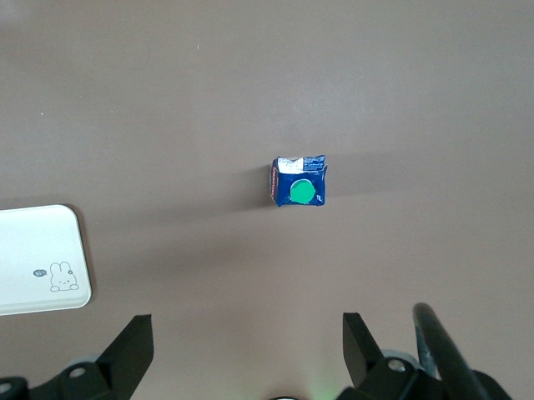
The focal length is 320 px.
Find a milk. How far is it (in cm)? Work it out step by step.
Position in the image: (299, 182)
Opposite edges: (297, 158), (298, 204)
Size in the image = √((298 − 297)² + (204 − 158)²) = 46 px
Real size ≈ 6.1 cm
Depth = focal length × real size ÷ size in the image = 320 × 6.1 ÷ 46 = 42.4 cm
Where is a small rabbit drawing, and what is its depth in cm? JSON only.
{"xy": [60, 276], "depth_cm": 66.0}
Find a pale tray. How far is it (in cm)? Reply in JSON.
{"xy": [33, 275], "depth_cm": 66.0}
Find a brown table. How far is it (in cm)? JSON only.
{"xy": [250, 82], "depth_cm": 60.3}
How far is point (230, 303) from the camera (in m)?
0.68
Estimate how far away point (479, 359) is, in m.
0.70
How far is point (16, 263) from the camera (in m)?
0.66
